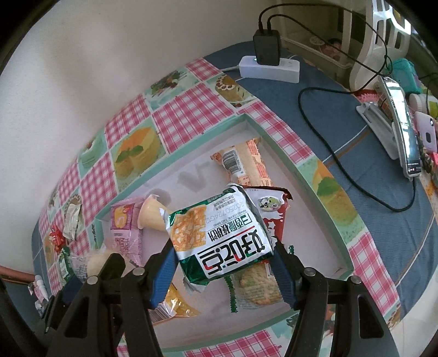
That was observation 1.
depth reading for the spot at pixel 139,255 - 7 inches
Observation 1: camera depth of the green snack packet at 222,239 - 4 inches
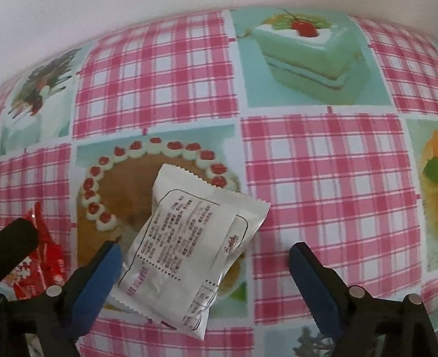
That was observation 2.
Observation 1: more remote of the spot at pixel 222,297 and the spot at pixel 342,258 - the spot at pixel 222,297
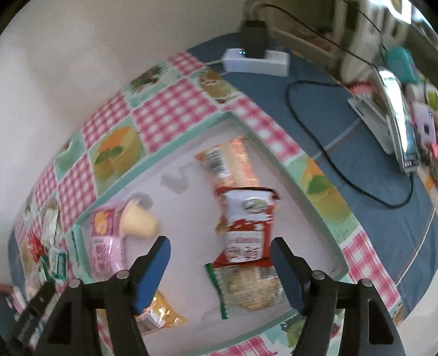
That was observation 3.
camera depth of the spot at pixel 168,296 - 7 inches
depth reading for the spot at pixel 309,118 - 9 inches
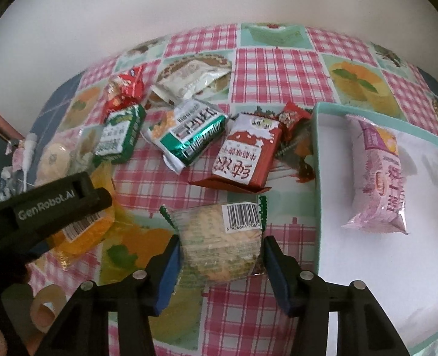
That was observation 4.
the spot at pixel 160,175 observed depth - 7 inches
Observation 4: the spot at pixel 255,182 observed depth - 5 inches
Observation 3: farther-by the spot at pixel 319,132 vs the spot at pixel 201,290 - 2 inches
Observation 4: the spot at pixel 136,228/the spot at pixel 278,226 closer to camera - the spot at pixel 278,226
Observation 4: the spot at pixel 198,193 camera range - 6 inches
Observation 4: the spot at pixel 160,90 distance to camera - 8 inches
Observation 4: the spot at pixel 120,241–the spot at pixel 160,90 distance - 7 inches
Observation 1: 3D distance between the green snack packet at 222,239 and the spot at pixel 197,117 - 9 inches
